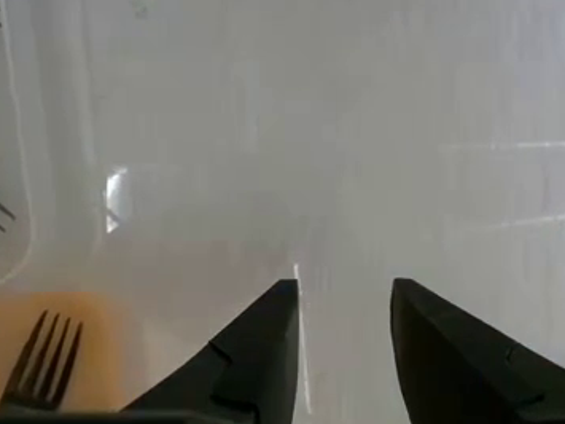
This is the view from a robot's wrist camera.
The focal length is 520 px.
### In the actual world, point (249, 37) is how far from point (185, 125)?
about 5.8 centimeters

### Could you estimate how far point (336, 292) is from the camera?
about 27.9 centimeters

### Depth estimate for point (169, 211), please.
about 26.5 centimeters

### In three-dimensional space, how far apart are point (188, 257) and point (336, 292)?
about 8.0 centimeters

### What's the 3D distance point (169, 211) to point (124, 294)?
about 4.6 centimeters

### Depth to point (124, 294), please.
about 25.9 centimeters

